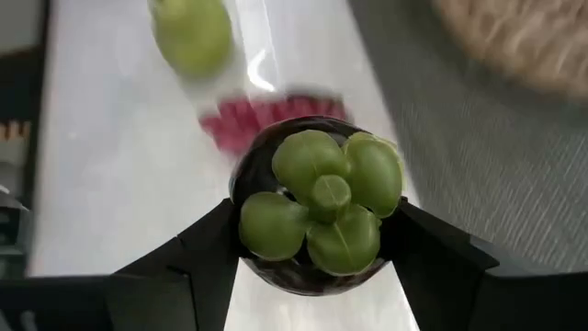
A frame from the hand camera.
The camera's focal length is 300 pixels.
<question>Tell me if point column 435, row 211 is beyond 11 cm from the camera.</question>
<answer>yes</answer>
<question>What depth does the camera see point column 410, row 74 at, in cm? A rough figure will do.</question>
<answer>29</answer>
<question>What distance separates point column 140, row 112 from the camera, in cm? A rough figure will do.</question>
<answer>32</answer>
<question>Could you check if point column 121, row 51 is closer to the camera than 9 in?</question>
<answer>no</answer>
